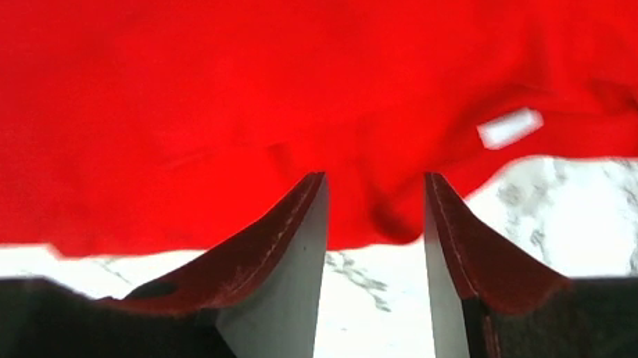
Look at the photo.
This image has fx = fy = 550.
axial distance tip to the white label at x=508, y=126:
3.2 in
